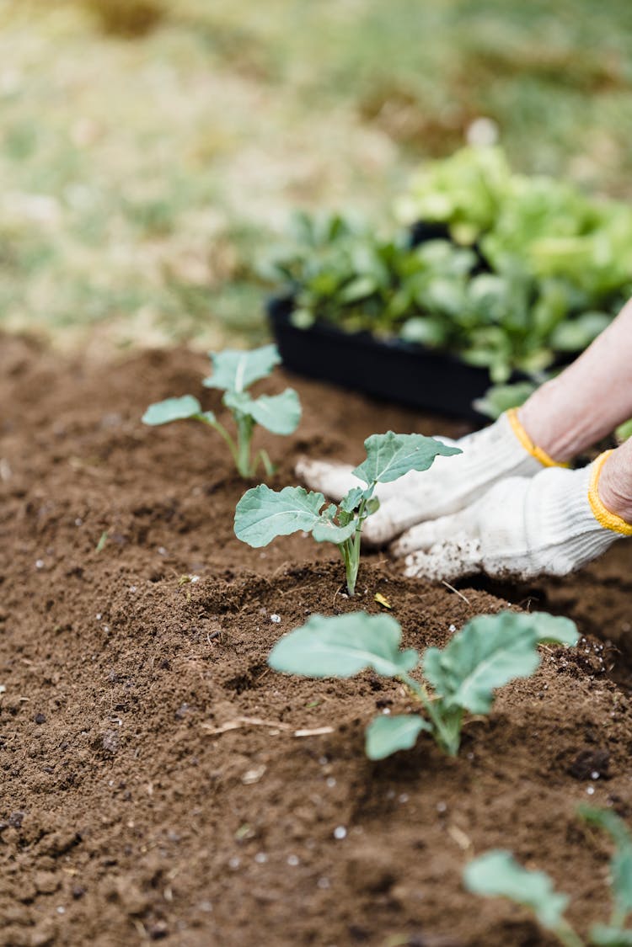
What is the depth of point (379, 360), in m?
2.112
